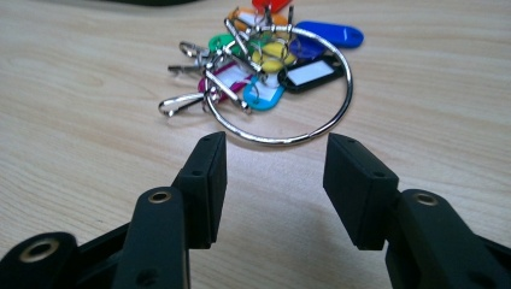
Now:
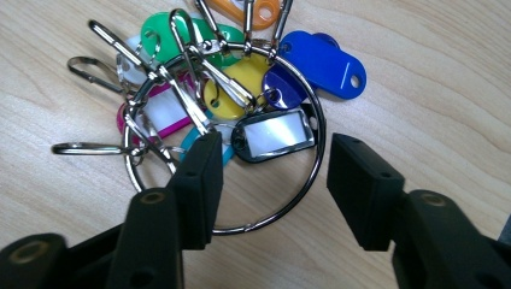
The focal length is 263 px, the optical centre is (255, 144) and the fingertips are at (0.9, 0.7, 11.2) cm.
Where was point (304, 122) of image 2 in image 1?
[329, 64]
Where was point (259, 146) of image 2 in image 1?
[301, 80]
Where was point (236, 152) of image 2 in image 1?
[285, 87]
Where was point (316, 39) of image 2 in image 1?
[317, 20]
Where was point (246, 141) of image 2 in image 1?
[290, 80]
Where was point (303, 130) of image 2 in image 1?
[329, 68]
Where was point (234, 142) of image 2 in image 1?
[281, 81]
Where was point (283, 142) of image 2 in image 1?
[318, 76]
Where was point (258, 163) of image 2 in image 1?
[303, 92]
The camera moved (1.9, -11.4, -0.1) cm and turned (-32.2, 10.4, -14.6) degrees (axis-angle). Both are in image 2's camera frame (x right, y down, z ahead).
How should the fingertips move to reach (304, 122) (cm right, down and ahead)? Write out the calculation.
Same point in image 1: (329, 64)
Lens distortion: small
Corrected for the turn = (329, 64) rotated by (32.2, -10.4, 14.6) degrees = (345, -117)
Disparity in y = -117 - 122 = -239 px
Pixels from centre = -117 - 144 = -261 px
Depth = (focal length · move down - pixels from centre · move ahead) / disparity = (263 · (-11.4) - (-261) · (-0.1)) / (-239) = (-2998.2 - 26.1) / (-239) = -3024.3 / (-239) = 12.7 cm
Right of the camera = (x - centre x) · depth / focal length = (304 - 255) · 12.7 / 263 = 2.4 cm
Down from the camera = (y - centre y) · depth / focal length = (122 - 144) · 12.7 / 263 = -1.1 cm
From the fingertips = (right, down, depth) - fingertips = (2.4, -1.1, 12.7) - (0.9, 0.7, 11.2) = (1.5, -1.8, 1.5) cm
If I closed now, would that point be between the fingertips? no
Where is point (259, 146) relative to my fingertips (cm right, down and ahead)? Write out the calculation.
Same point in image 1: (301, 80)
Lens distortion: small
Corrected for the turn = (301, 80) rotated by (32.2, -10.4, 14.6) degrees = (303, -105)
Disparity in y = -105 - 146 = -251 px
Pixels from centre = -105 - 144 = -249 px
Depth = (focal length · move down - pixels from centre · move ahead) / disparity = (263 · (-11.4) - (-249) · (-0.1)) / (-251) = (-2998.2 - 24.9) / (-251) = -3023.1 / (-251) = 12.0 cm
Right of the camera = (x - centre x) · depth / focal length = (259 - 255) · 12.0 / 263 = 0.2 cm
Down from the camera = (y - centre y) · depth / focal length = (146 - 144) · 12.0 / 263 = 0.1 cm
From the fingertips = (right, down, depth) - fingertips = (0.2, 0.1, 12.0) - (0.9, 0.7, 11.2) = (-0.7, -0.6, 0.8) cm
If I closed now, would that point be between the fingertips? maybe
